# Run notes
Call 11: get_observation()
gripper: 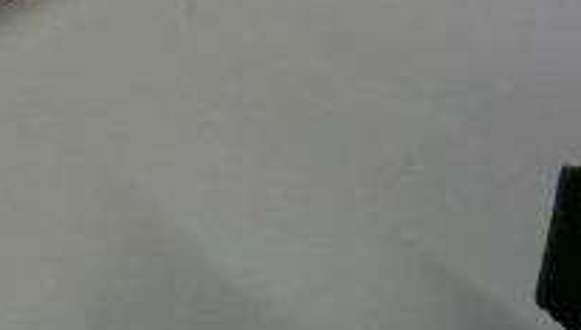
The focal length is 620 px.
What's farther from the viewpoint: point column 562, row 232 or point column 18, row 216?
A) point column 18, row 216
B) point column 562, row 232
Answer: A)
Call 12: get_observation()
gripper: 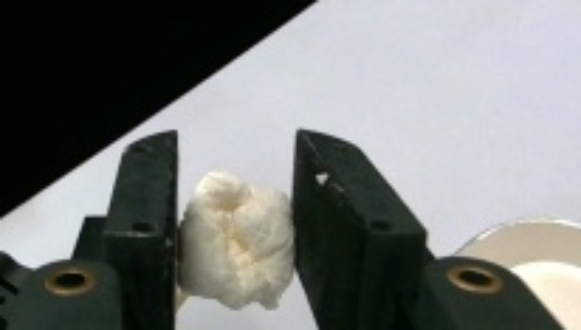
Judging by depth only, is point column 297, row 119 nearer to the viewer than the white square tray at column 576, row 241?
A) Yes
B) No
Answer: B)
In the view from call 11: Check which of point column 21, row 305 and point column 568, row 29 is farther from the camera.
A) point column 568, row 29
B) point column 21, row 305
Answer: A)
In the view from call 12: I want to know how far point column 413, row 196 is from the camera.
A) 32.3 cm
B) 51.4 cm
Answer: A)
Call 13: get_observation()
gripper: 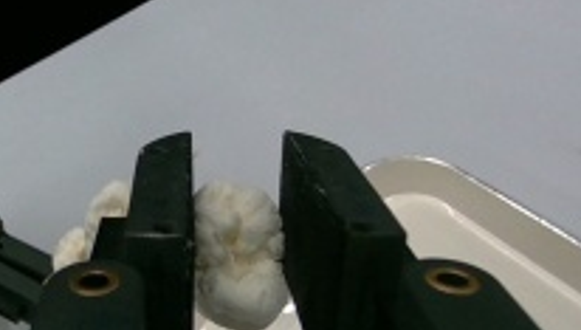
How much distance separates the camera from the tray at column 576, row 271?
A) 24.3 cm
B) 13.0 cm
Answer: A)
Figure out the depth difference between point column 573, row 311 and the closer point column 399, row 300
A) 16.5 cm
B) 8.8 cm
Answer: A)
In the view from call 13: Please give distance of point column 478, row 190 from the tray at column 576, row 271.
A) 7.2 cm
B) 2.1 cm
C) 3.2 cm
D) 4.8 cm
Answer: D)
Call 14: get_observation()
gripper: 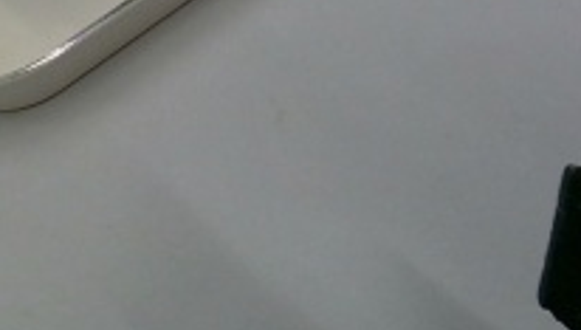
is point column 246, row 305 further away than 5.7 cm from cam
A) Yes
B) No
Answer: A)
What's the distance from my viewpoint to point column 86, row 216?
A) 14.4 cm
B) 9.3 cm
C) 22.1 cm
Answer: A)
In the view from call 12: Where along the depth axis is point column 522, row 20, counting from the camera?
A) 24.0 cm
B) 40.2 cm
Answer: B)
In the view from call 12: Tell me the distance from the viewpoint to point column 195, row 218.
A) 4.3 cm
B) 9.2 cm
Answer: B)
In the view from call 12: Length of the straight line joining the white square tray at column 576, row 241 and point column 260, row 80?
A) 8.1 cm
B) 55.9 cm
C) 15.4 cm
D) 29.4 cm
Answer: D)
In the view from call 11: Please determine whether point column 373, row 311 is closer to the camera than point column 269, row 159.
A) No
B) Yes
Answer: B)
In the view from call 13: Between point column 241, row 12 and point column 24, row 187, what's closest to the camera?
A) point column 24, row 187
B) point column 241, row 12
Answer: A)
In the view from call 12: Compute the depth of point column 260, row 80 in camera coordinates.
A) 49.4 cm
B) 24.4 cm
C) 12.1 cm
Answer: A)
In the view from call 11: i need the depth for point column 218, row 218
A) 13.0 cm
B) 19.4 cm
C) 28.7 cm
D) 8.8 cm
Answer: A)
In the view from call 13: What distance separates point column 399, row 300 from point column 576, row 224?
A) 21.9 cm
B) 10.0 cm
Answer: A)
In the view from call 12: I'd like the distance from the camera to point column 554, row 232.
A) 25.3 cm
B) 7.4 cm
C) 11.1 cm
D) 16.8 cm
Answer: A)
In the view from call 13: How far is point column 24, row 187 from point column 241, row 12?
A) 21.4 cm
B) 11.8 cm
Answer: A)
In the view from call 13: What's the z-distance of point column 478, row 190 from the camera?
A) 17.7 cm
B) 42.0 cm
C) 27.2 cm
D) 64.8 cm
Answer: C)
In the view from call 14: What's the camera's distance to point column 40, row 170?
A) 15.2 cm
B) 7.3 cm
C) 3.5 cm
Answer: A)
